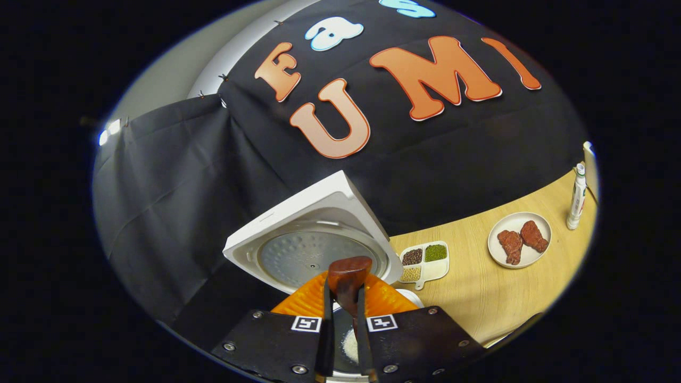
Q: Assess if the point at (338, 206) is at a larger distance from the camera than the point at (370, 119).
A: no
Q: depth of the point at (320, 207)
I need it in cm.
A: It's 15.8 cm away.
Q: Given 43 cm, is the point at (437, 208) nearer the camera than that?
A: no
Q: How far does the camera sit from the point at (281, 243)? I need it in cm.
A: It's 20.1 cm away.
